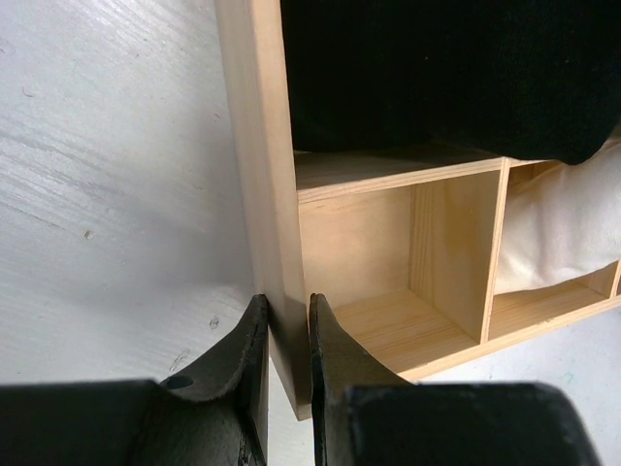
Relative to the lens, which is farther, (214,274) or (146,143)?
(214,274)

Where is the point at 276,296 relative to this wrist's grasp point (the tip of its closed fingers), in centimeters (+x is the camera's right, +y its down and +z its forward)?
(-0.5, -0.5, -2.9)

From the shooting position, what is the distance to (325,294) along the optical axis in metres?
0.17

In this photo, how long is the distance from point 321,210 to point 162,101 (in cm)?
7.2

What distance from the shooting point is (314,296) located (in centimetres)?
14.0

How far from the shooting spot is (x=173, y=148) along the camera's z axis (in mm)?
134

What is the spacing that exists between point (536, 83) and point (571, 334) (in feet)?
0.76

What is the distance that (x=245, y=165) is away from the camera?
0.13 m

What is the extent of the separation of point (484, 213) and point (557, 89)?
0.05 m

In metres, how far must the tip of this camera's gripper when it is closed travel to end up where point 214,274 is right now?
0.04

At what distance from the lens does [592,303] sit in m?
0.17

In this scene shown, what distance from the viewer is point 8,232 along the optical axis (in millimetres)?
125

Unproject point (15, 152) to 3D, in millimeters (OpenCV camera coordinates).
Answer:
(-95, -26, 118)

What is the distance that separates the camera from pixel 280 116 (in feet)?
0.29

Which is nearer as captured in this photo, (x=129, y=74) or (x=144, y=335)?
(x=129, y=74)

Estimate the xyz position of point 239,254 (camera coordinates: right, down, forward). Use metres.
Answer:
(-0.032, 0.008, 0.156)

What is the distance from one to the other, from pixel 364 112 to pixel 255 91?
0.05 metres

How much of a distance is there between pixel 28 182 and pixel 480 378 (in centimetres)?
26.0

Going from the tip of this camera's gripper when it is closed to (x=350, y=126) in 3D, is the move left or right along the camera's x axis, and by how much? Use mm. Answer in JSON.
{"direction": "right", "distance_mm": 20}

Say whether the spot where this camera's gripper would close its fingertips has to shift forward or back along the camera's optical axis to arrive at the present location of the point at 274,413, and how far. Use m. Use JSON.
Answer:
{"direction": "forward", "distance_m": 0.045}

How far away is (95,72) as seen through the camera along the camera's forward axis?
119 millimetres

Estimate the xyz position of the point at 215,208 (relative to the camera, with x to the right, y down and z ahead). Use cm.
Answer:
(-3.9, -1.1, 14.6)

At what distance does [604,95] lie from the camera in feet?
0.34

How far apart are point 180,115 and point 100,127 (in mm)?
26
